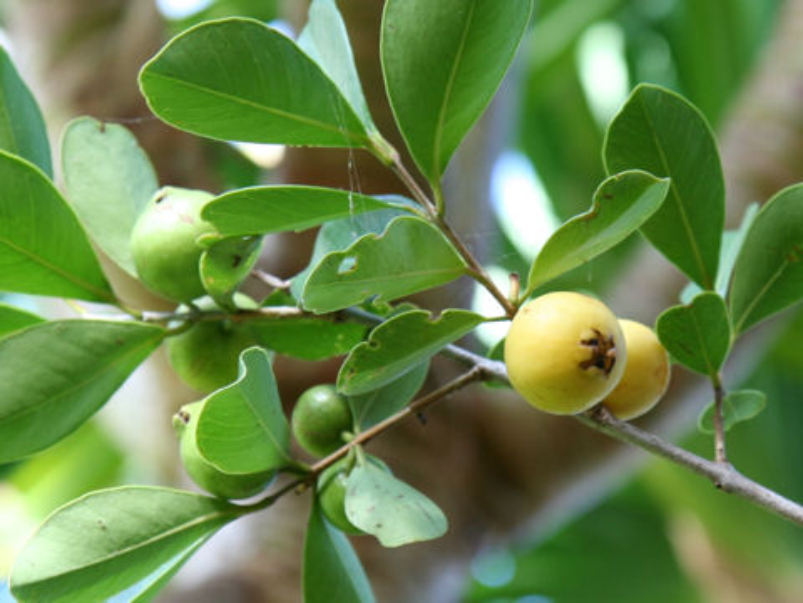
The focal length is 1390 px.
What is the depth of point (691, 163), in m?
0.38
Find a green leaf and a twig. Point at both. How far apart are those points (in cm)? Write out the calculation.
Green leaf: pixel (248, 87), depth ≈ 34.0 cm
Twig: pixel (402, 416), depth ≈ 35.9 cm
Gap across the image ≈ 9.0 cm
Depth gap = 35.9 − 34.0 = 1.9 cm
Straight-line distance = √(gap across the image² + depth gap²) = √(9.0² + 1.9²) = 9.2 cm
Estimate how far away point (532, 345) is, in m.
0.33
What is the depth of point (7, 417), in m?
0.36
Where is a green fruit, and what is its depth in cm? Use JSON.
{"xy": [171, 243], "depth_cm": 36.0}
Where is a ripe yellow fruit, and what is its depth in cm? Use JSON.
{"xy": [564, 352], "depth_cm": 32.6}
